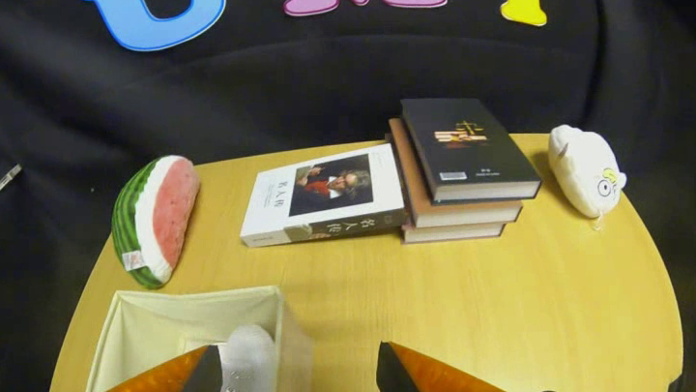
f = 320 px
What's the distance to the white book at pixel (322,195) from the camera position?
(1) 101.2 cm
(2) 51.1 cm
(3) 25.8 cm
(2)
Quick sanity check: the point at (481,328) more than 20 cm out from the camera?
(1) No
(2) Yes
(2)
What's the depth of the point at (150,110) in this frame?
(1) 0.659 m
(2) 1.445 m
(1)
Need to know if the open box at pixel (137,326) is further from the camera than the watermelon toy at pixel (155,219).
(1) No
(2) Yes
(1)
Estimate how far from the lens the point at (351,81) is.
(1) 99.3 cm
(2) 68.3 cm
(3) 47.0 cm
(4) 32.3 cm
(2)
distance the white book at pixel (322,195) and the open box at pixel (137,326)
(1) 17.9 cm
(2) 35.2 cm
(2)
